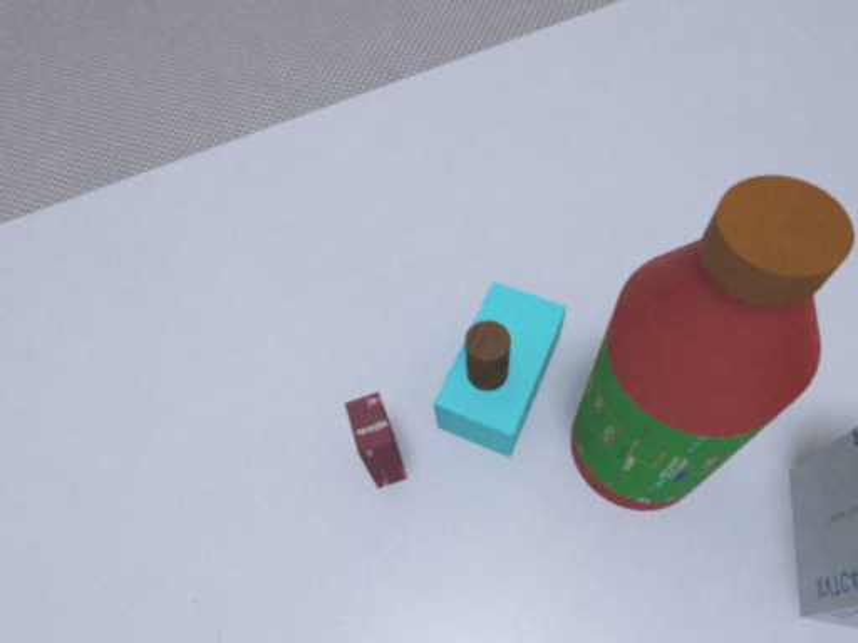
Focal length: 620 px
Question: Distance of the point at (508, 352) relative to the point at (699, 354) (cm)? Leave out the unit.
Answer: 9.2

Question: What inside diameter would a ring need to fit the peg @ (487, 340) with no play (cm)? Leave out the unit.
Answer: 1.9

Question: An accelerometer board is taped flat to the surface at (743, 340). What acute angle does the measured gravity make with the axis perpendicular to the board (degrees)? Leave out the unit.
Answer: 63

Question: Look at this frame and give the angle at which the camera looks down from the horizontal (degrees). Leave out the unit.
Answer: 60

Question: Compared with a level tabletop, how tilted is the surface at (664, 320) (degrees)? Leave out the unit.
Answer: 63

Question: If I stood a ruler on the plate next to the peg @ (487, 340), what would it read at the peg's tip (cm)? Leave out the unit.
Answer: 3.0

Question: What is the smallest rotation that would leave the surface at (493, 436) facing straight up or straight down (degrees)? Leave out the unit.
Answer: 89

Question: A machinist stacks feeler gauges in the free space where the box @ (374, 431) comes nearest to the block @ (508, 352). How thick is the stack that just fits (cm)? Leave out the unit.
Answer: 2.1

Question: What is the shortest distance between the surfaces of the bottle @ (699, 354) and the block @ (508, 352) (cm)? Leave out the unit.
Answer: 2.1

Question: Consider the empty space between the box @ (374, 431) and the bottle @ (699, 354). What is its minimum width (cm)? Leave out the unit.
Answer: 7.6

